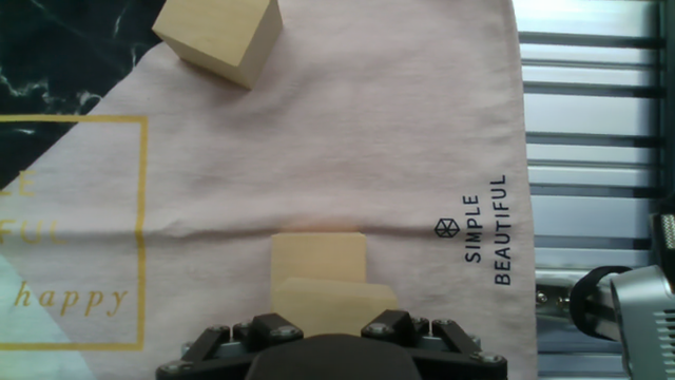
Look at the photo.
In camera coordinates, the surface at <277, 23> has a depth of 35.3 cm.
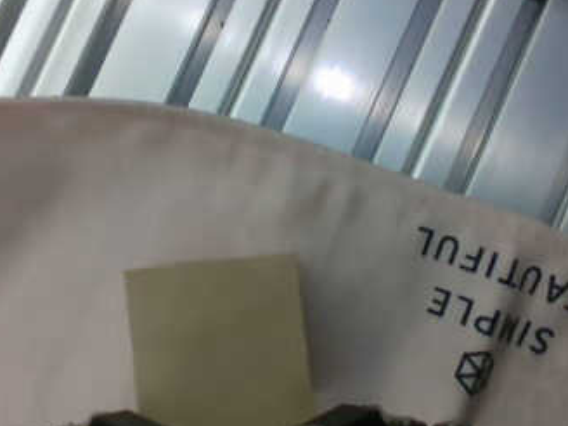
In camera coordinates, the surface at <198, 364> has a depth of 25.8 cm.
